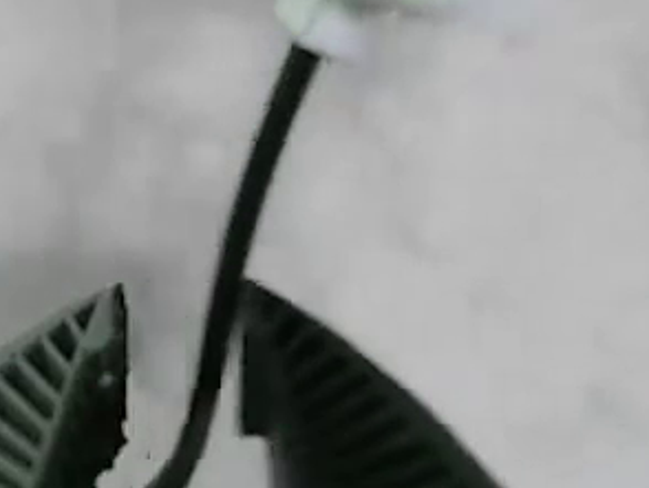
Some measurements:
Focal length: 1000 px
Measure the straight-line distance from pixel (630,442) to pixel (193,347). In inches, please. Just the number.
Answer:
3.3
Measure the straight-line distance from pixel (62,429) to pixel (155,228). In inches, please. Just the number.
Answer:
1.3
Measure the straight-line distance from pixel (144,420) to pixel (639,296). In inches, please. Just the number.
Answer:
3.1
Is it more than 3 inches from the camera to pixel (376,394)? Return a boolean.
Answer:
True
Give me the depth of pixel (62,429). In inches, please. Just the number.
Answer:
4.1
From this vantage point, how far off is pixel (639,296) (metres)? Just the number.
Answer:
0.166
